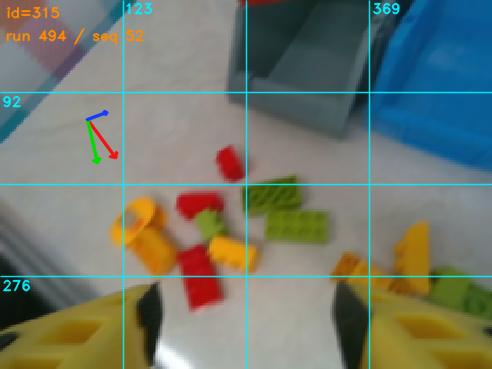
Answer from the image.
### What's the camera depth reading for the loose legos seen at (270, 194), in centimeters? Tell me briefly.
I'd say 33.6 centimeters.

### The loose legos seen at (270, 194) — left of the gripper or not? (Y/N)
N

